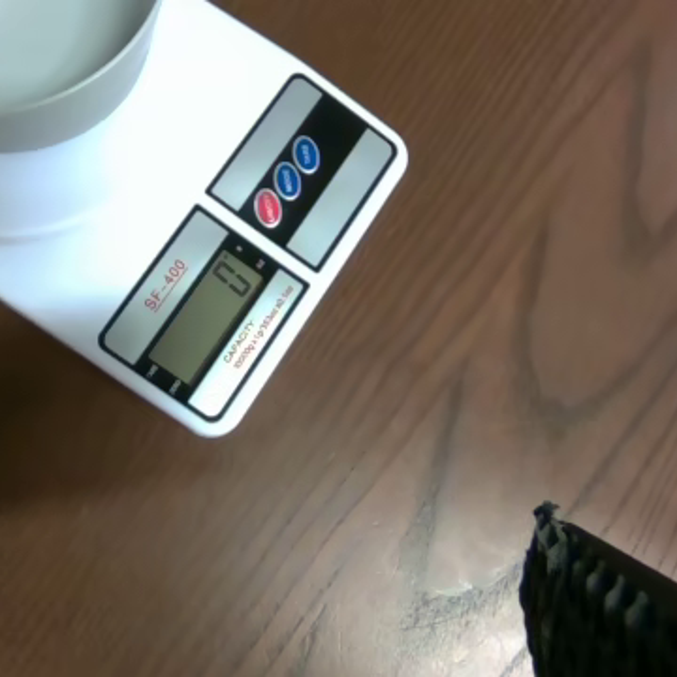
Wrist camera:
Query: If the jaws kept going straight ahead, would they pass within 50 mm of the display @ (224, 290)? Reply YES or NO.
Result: YES
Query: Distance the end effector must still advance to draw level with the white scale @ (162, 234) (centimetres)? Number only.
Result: 16.1
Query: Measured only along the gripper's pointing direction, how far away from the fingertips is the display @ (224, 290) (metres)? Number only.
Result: 0.153
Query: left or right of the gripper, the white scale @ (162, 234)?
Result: left
